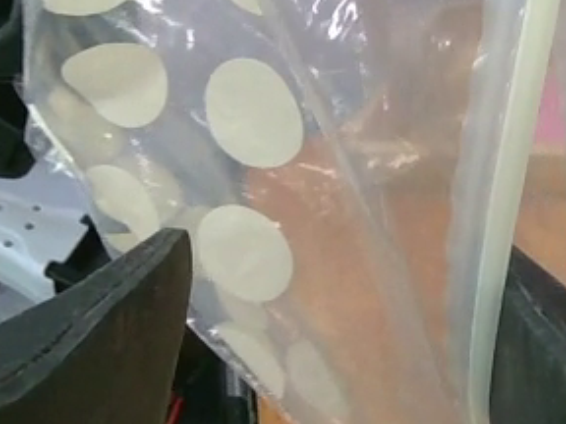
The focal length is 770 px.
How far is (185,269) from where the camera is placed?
14.6 centimetres

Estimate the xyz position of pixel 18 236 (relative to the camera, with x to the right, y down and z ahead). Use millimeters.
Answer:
(-181, 16, 552)

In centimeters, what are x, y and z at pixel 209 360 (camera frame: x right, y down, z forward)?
(-5.6, 11.5, 62.1)

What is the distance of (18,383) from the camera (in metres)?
0.081

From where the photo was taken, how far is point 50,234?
1.821 ft

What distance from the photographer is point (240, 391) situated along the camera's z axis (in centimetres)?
59.9

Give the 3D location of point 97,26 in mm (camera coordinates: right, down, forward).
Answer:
(-48, -49, 203)

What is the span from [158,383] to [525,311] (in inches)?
2.37

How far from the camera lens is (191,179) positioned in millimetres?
212

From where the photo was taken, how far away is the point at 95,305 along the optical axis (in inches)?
4.18

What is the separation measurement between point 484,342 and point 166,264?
53 mm

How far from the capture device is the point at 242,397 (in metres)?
0.593

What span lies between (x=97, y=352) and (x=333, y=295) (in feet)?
0.357

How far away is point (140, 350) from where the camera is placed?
118 mm

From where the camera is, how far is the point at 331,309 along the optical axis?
0.672ft

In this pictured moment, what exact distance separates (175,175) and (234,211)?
20 millimetres

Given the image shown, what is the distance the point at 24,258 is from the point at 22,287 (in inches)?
1.30

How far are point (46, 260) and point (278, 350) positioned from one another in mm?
356
